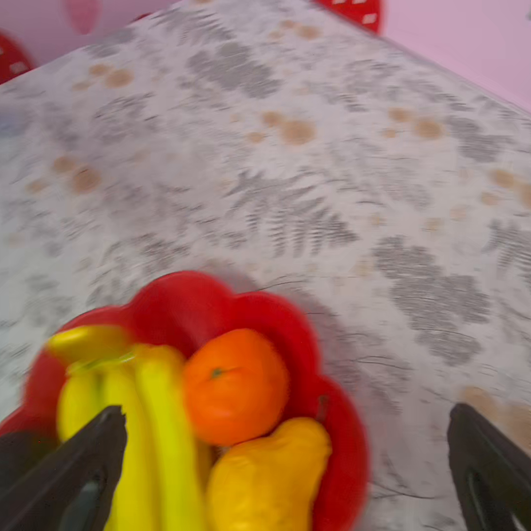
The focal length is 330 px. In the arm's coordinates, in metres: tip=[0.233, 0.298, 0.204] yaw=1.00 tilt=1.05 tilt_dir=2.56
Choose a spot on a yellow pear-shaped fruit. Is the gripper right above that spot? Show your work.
Yellow pear-shaped fruit: pixel (268, 475)
Spot straight below the gripper: (280, 449)
Offset right in the image ≈ -0.007 m
Offset up in the image ≈ -0.012 m
Image right, in the arm's axes = (cos(yaw), sin(yaw)) = (cos(1.00), sin(1.00)) = (0.540, 0.841)
Image up, in the arm's axes = (-sin(yaw), cos(yaw)) = (-0.841, 0.540)
Move = offset right * image right + offset up * image up = -0.007 * (0.540, 0.841) + (-0.012) * (-0.841, 0.540) = (0.006, -0.012) m
Target = tip + move = (0.233, 0.298) + (0.006, -0.012) = (0.239, 0.286) m
Distance to move = sqrt(0.006^2 + (-0.012)^2) = 0.013 m
Lined up (within 0.02 m)? 0.013 < 0.02, so yes
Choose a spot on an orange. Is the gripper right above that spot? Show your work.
Orange: pixel (235, 372)
Spot straight below the gripper: (280, 449)
Offset right in the image ≈ -0.030 m
Offset up in the image ≈ 0.041 m
Image right, in the arm's axes = (cos(yaw), sin(yaw)) = (cos(1.00), sin(1.00)) = (0.540, 0.841)
Image up, in the arm's axes = (-sin(yaw), cos(yaw)) = (-0.841, 0.540)
Move = offset right * image right + offset up * image up = -0.030 * (0.540, 0.841) + 0.041 * (-0.841, 0.540) = (-0.051, -0.003) m
Target = tip + move = (0.233, 0.298) + (-0.051, -0.003) = (0.182, 0.295) m
Distance to move = sqrt((-0.051)^2 + (-0.003)^2) = 0.051 m
Lined up (within 0.02 m)? 0.051 >= 0.02, so no
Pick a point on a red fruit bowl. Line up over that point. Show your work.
Red fruit bowl: pixel (185, 309)
Spot straight below the gripper: (280, 449)
Offset right in the image ≈ -0.080 m
Offset up in the image ≈ 0.097 m
Image right, in the arm's axes = (cos(yaw), sin(yaw)) = (cos(1.00), sin(1.00)) = (0.540, 0.841)
Image up, in the arm's axes = (-sin(yaw), cos(yaw)) = (-0.841, 0.540)
Move = offset right * image right + offset up * image up = -0.080 * (0.540, 0.841) + 0.097 * (-0.841, 0.540) = (-0.125, -0.015) m
Target = tip + move = (0.233, 0.298) + (-0.125, -0.015) = (0.108, 0.283) m
Distance to move = sqrt((-0.125)^2 + (-0.015)^2) = 0.126 m
Lined up before the move (within 0.02 m)? 0.126 >= 0.02, so no
